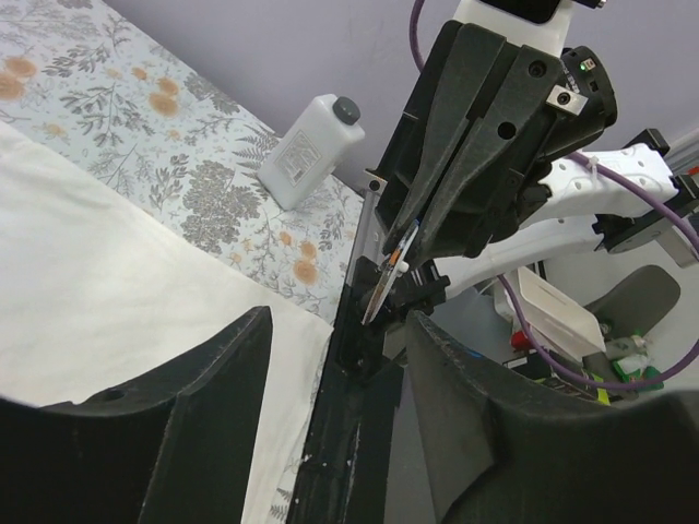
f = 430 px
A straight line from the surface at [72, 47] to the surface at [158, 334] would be 39.8 cm long.
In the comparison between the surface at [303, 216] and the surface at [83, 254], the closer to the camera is the surface at [83, 254].
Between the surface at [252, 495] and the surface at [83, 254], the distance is 28.9 cm.
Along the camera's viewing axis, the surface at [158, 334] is 43.1 cm out.
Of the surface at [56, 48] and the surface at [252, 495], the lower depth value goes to the surface at [252, 495].
